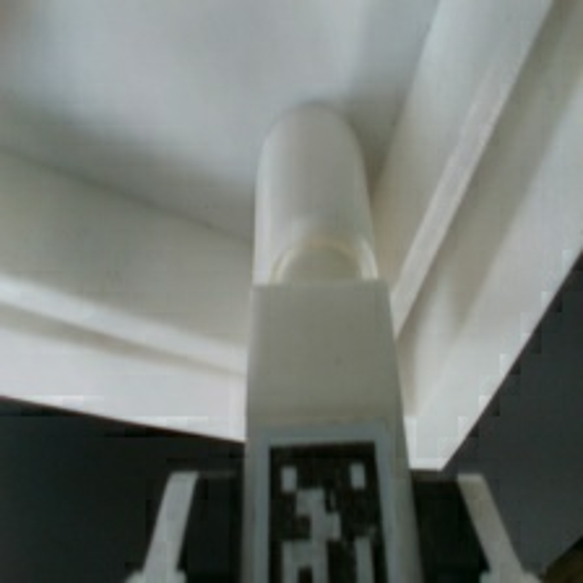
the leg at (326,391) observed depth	7.2 cm
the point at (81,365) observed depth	12.1 cm
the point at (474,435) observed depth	19.0 cm
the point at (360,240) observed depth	9.5 cm
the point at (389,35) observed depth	10.6 cm
